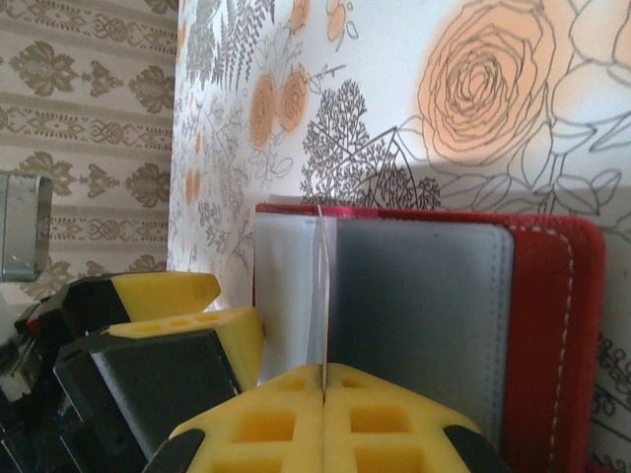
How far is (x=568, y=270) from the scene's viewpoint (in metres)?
0.062

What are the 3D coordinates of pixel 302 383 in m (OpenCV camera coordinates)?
(-0.003, 0.031, 0.080)

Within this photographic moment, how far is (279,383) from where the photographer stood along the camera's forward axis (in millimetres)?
80

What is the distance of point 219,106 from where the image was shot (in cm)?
29.7

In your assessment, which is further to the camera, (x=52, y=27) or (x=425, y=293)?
(x=52, y=27)

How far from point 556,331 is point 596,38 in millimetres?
51

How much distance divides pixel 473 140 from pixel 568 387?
0.054m

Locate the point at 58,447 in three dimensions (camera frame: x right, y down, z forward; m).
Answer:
(-0.088, 0.072, 0.129)

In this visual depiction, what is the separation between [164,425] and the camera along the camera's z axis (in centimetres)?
12.6

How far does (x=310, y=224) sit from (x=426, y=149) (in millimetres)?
47

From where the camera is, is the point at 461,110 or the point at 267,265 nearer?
the point at 461,110

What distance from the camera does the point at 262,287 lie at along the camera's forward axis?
0.568ft

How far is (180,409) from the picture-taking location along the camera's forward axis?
128mm

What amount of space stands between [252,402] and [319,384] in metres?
0.014

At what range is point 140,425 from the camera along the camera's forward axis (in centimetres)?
12.2

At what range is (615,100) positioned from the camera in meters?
0.063

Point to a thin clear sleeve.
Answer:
(320, 286)

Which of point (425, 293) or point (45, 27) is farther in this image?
point (45, 27)

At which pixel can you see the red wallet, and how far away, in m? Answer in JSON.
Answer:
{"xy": [542, 326], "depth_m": 0.065}
